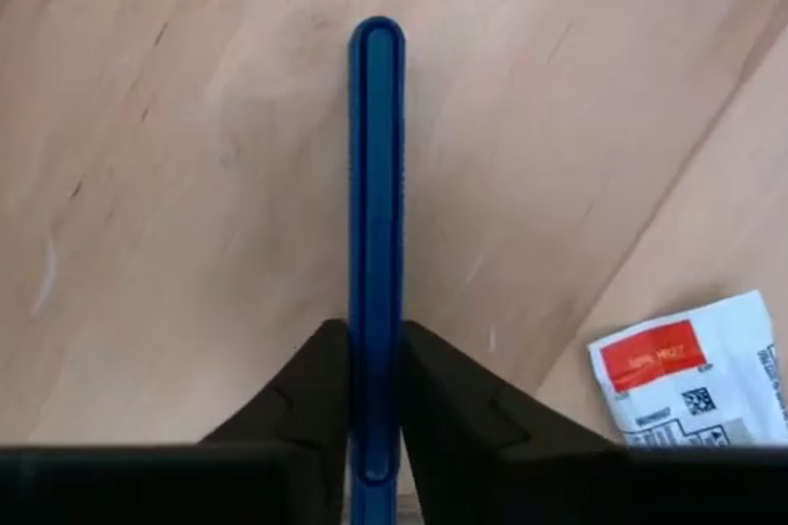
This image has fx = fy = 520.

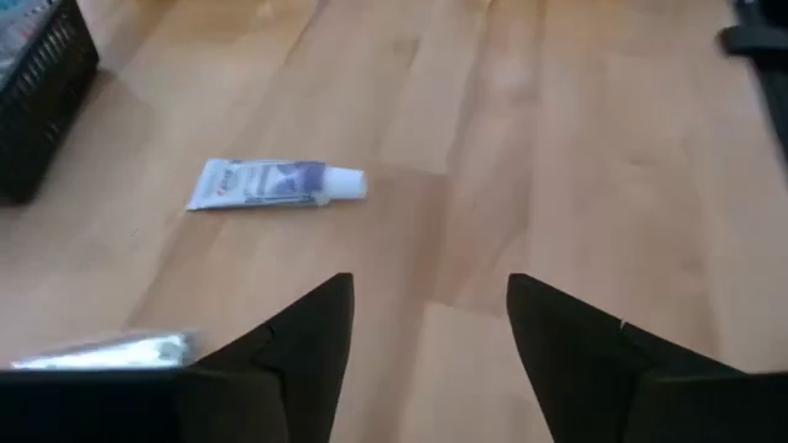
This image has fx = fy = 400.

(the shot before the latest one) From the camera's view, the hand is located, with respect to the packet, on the left.
